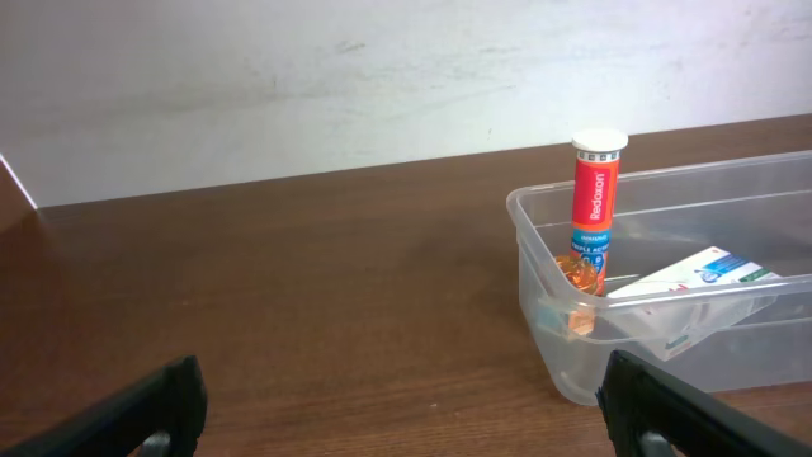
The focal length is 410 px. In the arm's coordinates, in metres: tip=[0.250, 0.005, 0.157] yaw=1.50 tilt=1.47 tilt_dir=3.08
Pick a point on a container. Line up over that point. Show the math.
Container: at (731, 205)
Spot straight below the gripper: below the picture
Gap right in the picture: about 0.254 m
Gap up in the picture: about 0.227 m
Picture right, in the arm's axes = (cos(yaw), sin(yaw)) = (cos(1.50), sin(1.50)) = (0.071, 0.997)
Picture up, in the arm's axes = (-sin(yaw), cos(yaw)) = (-0.997, 0.071)
Move = gap right * picture right + gap up * picture up = 0.254 * (0.071, 0.997) + 0.227 * (-0.997, 0.071) = (-0.208, 0.269) m
New position = tip + move = (0.250, 0.005) + (-0.208, 0.269) = (0.042, 0.274) m
Distance to move = sqrt((-0.208)^2 + 0.269^2) = 0.340 m
Lined up already (within 0.02 m)? 0.340 >= 0.02, so no
